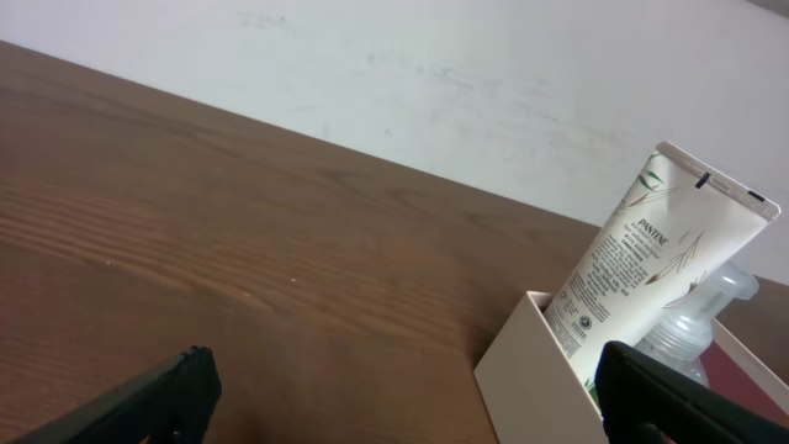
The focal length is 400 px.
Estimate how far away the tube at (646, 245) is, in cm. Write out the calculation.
Actual size ≈ 12.5 cm
Endpoints: (553, 331), (724, 175)
Apparent size = √((724 - 553)² + (331 - 175)²) = 231 px
Distance = focal length · actual size / apparent size = 400 · 12.5 / 231 = 21.6 cm
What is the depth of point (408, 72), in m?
0.555
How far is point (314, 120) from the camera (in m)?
0.594
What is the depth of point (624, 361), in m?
0.084
